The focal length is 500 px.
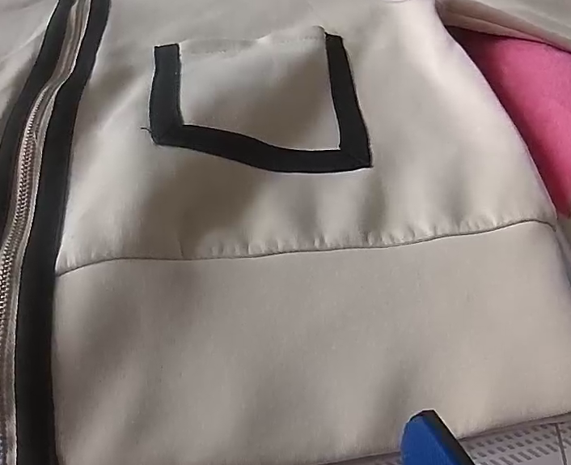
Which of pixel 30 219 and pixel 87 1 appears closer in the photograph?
pixel 30 219

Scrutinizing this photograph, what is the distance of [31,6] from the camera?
33.0cm

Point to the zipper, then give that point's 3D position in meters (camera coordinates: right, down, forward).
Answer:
(31, 204), at (-0.116, -0.015, 0.208)

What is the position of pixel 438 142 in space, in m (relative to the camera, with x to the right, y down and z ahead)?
(0.084, -0.049, 0.259)

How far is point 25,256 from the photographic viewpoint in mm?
187

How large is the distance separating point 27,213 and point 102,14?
196 millimetres

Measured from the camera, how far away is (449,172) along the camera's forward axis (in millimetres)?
244

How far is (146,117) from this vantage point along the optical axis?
23.9 cm

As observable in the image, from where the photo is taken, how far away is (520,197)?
216 millimetres

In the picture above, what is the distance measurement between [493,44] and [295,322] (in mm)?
290

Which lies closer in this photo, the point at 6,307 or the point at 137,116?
the point at 6,307

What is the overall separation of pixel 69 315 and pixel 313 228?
0.11 metres

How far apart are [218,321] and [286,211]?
6.3 cm

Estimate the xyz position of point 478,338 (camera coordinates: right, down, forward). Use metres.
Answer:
(0.079, 0.040, 0.187)

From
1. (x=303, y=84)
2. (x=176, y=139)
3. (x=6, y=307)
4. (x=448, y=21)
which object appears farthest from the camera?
(x=448, y=21)

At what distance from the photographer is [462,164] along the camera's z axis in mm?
245

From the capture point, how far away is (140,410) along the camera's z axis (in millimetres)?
160

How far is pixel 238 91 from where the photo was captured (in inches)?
10.37
